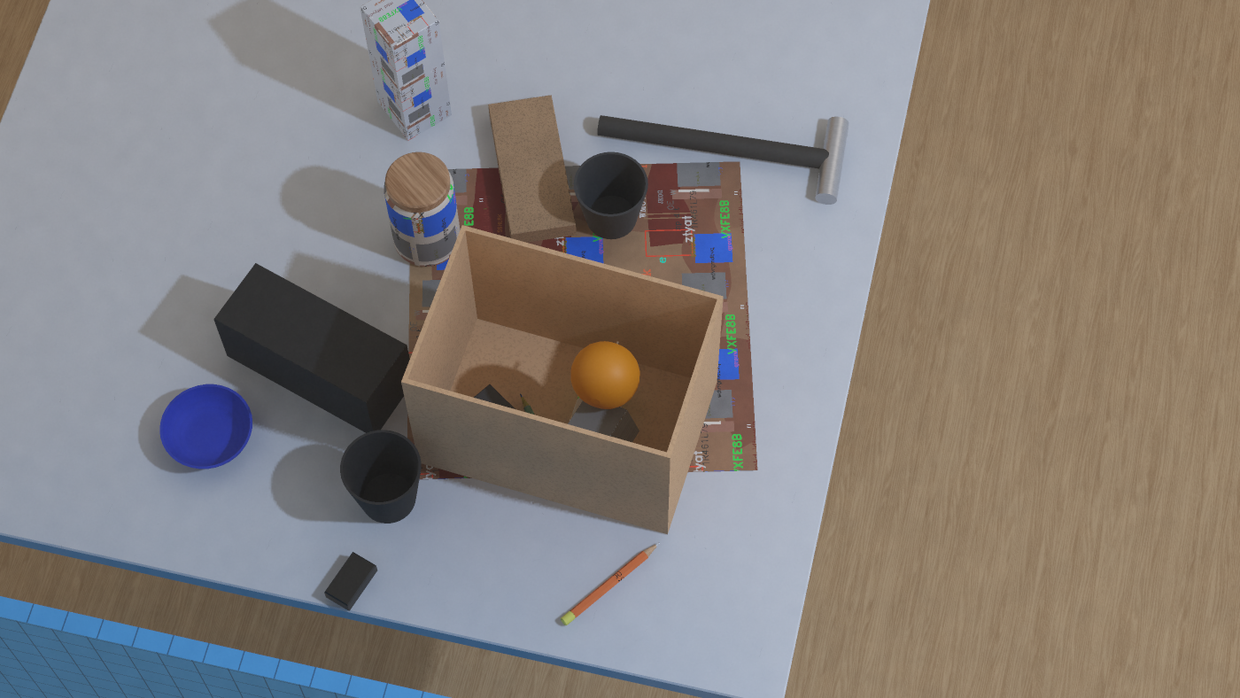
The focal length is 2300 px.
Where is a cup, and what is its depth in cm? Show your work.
Position in the image: (382, 474)
Endpoints: (357, 437), (412, 508)
Span in the image = √((412 - 357)² + (508 - 437)²) = 90 px
True span ≈ 10.0 cm
Depth = focal length × true span / span in the image = 2300 × 10.0 / 90 = 255.6 cm
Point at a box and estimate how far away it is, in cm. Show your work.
Position in the image: (531, 169)
Endpoints: (499, 175), (563, 164)
Span in the image = √((563 - 499)² + (175 - 164)²) = 65 px
True span ≈ 7.8 cm
Depth = focal length × true span / span in the image = 2300 × 7.8 / 65 = 276.0 cm
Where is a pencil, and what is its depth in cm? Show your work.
Position in the image: (607, 585)
Endpoints: (562, 622), (659, 542)
Span in the image = √((659 - 562)² + (622 - 542)²) = 126 px
True span ≈ 14.4 cm
Depth = focal length × true span / span in the image = 2300 × 14.4 / 126 = 262.9 cm
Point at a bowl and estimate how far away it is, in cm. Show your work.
Position in the image: (205, 426)
Endpoints: (160, 426), (251, 426)
Span in the image = 251 - 160 = 91 px
True span ≈ 10.5 cm
Depth = focal length × true span / span in the image = 2300 × 10.5 / 91 = 265.4 cm
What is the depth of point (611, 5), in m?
2.93
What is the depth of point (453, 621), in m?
2.58
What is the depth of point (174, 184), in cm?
282.3
